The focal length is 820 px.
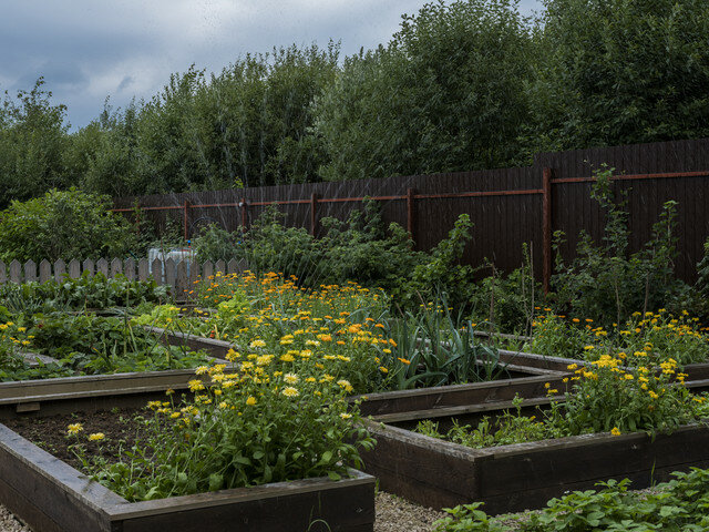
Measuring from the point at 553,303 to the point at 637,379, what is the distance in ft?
19.9

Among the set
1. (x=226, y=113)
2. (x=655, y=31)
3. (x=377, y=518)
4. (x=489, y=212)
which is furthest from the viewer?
(x=226, y=113)

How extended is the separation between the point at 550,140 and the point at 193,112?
15479 millimetres

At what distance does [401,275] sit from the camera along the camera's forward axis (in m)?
12.2

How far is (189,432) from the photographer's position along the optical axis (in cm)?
319

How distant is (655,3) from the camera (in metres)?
14.4

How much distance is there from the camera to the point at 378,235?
13.5 metres

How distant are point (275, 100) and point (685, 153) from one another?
21.7 m

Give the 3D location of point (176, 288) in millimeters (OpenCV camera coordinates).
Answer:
(-2410, 308, 11164)

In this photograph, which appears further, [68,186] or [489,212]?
[68,186]

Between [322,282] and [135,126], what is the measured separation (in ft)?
90.3

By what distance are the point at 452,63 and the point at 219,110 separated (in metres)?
12.3

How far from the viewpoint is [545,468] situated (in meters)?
3.93

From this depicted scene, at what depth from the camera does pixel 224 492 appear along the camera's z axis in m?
3.02

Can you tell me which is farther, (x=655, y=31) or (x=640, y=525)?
(x=655, y=31)

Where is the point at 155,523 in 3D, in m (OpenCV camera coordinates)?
(-0.69, 0.90, 2.88)

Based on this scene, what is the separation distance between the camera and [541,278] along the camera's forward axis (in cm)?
1066

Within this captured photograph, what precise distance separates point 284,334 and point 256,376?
220cm

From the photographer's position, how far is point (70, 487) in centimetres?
316

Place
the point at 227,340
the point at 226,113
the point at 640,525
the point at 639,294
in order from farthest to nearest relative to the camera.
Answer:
the point at 226,113, the point at 639,294, the point at 227,340, the point at 640,525

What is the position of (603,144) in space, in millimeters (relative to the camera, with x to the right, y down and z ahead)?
(4514, -2201, 14945)

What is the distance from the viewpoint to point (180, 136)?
30.1m
